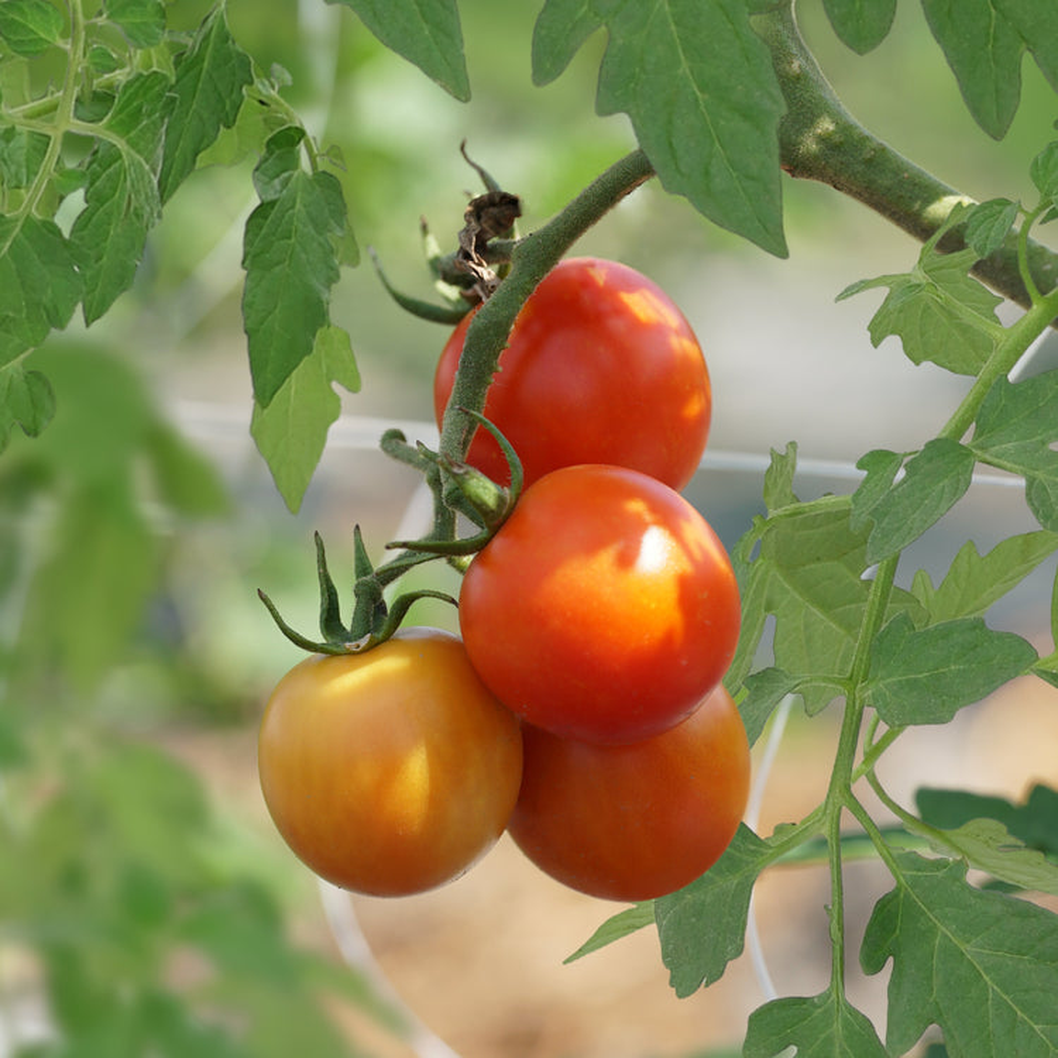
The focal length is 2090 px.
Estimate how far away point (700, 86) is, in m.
0.409
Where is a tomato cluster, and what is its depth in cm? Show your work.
Pixel: (548, 642)
Edges: (435, 885), (672, 309)
Apparent size = √((672 − 435)² + (885 − 309)²) = 623 px
Physical size ≈ 13.9 cm
Distance = focal length × physical size ÷ apparent size = 2090 × 13.9 ÷ 623 = 46.6 cm
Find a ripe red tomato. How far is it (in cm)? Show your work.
Pixel: (601, 605)
Edges: (483, 679), (714, 535)
Apparent size = √((714 − 483)² + (679 − 535)²) = 272 px
Physical size ≈ 5.9 cm
Distance = focal length × physical size ÷ apparent size = 2090 × 5.9 ÷ 272 = 45.3 cm
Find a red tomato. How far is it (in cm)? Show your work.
Pixel: (594, 380)
Edges: (436, 380), (707, 377)
Apparent size = √((707 − 436)² + (380 − 377)²) = 271 px
Physical size ≈ 6.6 cm
Distance = focal length × physical size ÷ apparent size = 2090 × 6.6 ÷ 271 = 50.9 cm
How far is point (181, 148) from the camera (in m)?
0.463
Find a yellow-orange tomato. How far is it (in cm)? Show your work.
Pixel: (388, 763)
Edges: (258, 761), (521, 766)
Apparent size = √((521 − 258)² + (766 − 761)²) = 263 px
Physical size ≈ 5.8 cm
Distance = focal length × physical size ÷ apparent size = 2090 × 5.8 ÷ 263 = 46.1 cm
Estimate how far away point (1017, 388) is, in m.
0.448
